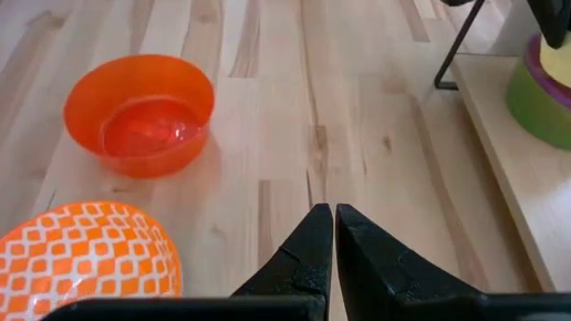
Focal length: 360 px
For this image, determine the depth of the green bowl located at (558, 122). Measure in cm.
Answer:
28.0 centimetres.
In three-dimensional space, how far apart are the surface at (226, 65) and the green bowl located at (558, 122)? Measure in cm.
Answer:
32.1 centimetres.
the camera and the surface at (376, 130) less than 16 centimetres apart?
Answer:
Nope.
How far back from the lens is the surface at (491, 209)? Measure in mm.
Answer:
316 millimetres.
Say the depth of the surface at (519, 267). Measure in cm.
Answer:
28.5 centimetres.
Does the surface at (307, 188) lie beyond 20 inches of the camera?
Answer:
Nope.
